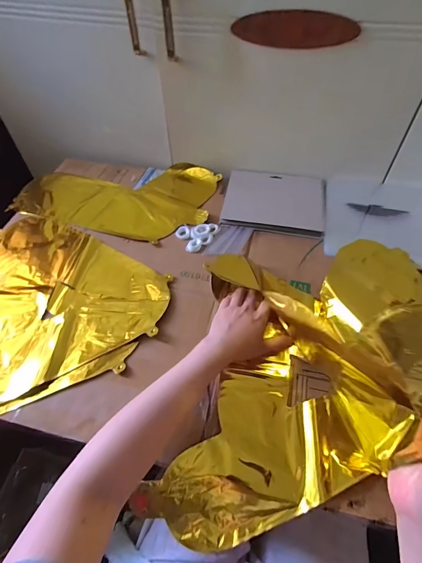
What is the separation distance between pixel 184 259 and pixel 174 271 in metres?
0.033

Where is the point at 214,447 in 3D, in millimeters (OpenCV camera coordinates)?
(5, 206, 401)

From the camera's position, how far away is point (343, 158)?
666 millimetres

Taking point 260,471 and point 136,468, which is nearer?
point 136,468

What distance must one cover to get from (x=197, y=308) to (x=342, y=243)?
301mm

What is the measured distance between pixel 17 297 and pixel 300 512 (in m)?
0.512

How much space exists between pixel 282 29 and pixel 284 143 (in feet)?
0.674

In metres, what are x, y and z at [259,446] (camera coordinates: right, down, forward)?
(0.059, 0.204, 0.399)

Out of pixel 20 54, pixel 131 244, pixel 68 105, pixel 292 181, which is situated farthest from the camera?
pixel 68 105

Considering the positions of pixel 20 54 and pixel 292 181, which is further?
pixel 20 54

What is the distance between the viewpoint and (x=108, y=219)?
65.3 cm

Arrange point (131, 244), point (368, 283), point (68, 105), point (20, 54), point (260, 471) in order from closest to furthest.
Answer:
point (260, 471), point (368, 283), point (131, 244), point (20, 54), point (68, 105)

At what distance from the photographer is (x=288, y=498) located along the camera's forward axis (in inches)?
14.55

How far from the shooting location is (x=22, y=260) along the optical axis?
58.4 centimetres

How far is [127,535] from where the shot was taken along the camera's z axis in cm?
55.4

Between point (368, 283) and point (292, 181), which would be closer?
point (368, 283)

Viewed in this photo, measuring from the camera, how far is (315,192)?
0.671 metres

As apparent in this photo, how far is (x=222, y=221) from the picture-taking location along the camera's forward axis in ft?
2.065

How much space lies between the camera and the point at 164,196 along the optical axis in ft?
2.315

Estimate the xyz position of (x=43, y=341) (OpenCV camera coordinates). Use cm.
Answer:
(-25.2, 9.0, 48.5)

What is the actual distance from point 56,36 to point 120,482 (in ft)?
3.593

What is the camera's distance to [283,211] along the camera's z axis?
25.45 inches

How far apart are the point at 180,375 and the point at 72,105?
0.993 m
